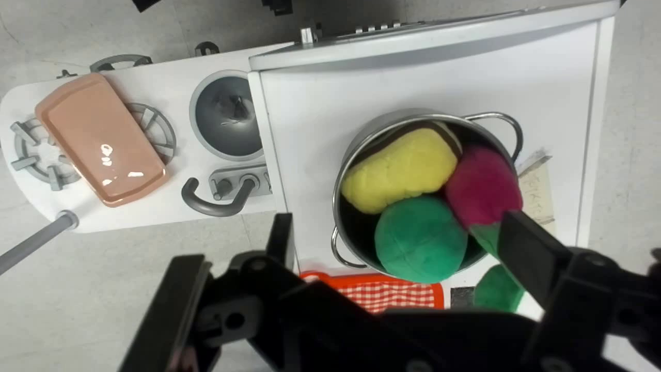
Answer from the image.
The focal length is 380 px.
Before I do anything, I need to know how wide the green round plush at pixel (421, 236) is. about 58 mm
How much distance separates the camera from the green round plush at pixel (421, 236)? about 237 mm
The yellow plush at pixel (407, 168) vs the steel pot, which is nearer the lens? the yellow plush
